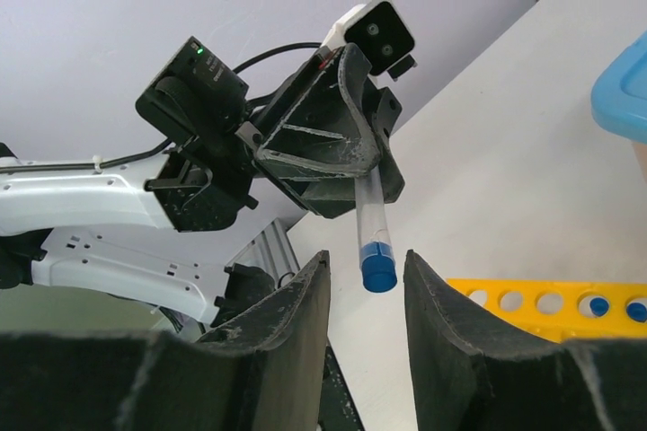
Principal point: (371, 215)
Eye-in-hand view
Using the camera's axis convention (x right, y down, z forward), give the vector in mm that goes from the gripper's fingertips to the blue-capped tube.
Answer: (3, -5, -4)
